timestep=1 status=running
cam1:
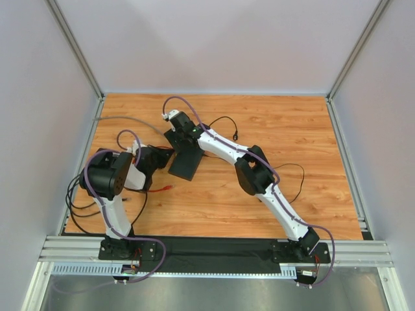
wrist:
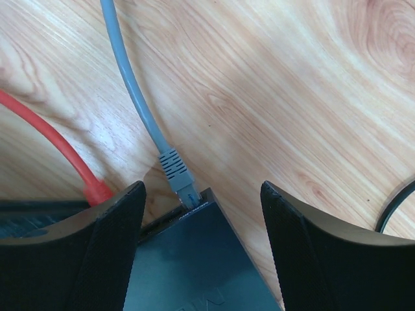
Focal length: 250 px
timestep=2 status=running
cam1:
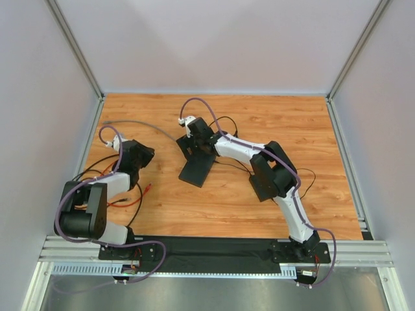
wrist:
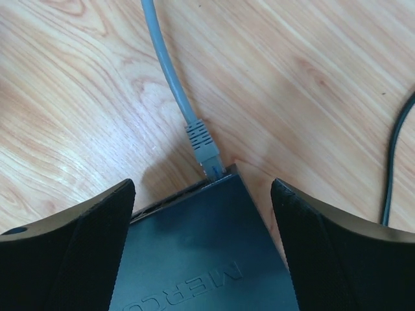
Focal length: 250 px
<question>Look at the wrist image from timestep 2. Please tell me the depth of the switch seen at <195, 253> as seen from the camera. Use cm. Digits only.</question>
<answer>13.8</answer>
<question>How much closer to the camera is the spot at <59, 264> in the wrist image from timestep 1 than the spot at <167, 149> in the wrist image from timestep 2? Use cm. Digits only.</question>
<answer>9.4</answer>
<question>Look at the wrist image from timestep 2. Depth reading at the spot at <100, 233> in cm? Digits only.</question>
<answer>10.3</answer>
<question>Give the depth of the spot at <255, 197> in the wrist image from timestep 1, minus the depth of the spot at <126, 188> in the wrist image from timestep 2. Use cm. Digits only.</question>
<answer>2.1</answer>
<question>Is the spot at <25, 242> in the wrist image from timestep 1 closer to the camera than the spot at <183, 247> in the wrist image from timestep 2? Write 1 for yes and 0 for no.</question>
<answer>1</answer>
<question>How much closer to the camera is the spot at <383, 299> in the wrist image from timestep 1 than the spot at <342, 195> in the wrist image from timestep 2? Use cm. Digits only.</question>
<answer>9.9</answer>
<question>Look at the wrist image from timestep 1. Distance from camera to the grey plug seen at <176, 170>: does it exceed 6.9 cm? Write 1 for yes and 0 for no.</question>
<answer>1</answer>
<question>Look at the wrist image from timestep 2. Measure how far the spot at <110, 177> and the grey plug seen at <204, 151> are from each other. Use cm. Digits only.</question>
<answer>6.7</answer>
